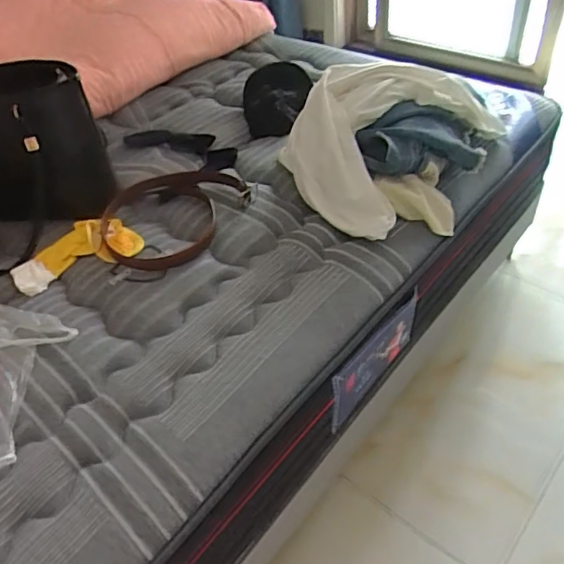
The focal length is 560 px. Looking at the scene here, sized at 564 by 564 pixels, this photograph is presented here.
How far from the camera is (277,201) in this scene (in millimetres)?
1109

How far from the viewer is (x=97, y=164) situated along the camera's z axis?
3.411 feet

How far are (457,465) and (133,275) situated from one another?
2.610 feet

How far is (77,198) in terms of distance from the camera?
3.547ft

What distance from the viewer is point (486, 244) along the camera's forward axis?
1.175 m

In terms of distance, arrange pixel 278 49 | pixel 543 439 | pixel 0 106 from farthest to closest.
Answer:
pixel 278 49 > pixel 543 439 > pixel 0 106

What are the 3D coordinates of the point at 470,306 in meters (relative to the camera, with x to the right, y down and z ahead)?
(0.484, 0.064, 1.427)

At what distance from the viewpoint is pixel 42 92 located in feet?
3.162

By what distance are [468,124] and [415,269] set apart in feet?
1.158

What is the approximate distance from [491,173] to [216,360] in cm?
65.4

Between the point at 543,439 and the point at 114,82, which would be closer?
the point at 543,439

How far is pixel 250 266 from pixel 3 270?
45.6 centimetres

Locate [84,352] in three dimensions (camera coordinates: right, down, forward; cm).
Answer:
(-30.8, 10.9, 86.8)

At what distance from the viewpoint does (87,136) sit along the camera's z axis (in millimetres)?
1002

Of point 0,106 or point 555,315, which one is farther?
point 555,315

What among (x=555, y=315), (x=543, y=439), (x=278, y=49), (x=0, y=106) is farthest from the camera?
(x=278, y=49)

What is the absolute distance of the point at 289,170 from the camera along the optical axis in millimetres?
1129

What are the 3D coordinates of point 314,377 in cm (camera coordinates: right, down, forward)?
(4.8, 13.9, 81.1)

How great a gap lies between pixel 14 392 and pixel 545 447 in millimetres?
1068

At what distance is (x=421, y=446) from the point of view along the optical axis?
4.030ft

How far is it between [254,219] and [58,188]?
381mm

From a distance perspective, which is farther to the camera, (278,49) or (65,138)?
(278,49)

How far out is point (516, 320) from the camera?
140.2 centimetres
